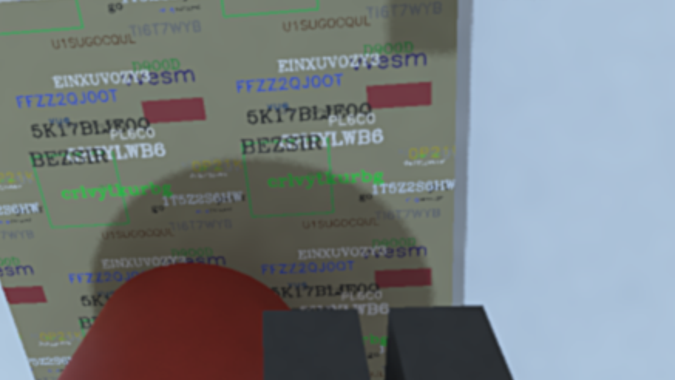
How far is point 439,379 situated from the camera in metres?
0.104

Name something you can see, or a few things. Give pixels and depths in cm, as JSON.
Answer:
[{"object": "book", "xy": [206, 128], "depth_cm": 20.4}]

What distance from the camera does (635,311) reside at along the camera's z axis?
268 millimetres

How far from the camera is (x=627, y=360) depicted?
279 millimetres

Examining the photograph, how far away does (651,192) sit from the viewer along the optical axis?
0.804 ft

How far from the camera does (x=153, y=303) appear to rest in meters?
0.206

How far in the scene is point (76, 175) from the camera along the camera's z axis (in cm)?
21.1

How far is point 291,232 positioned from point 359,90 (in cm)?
4.5

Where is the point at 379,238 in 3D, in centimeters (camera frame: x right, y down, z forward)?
(1.1, 1.3, 22.2)

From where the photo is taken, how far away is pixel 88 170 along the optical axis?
0.210 metres

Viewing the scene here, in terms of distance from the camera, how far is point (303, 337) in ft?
0.365

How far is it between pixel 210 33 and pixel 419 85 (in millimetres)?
51

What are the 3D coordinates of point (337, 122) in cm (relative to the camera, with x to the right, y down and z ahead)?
(0.0, -1.7, 20.3)
